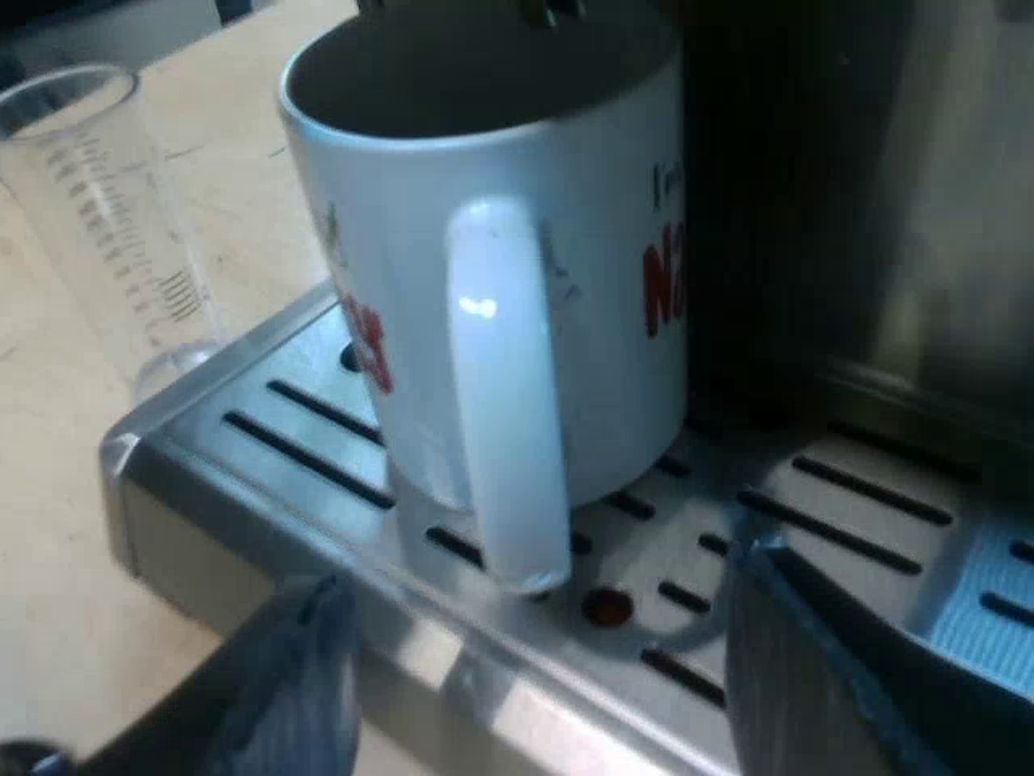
If the items were listed from top to bottom as they appear in the image, would the mug at 490,160 come before the white handle at 496,278? -> yes
Cropping in from just one edge, from which edge, top or bottom, would the white handle at 496,278 survive longer than the mug at 490,160? -> top
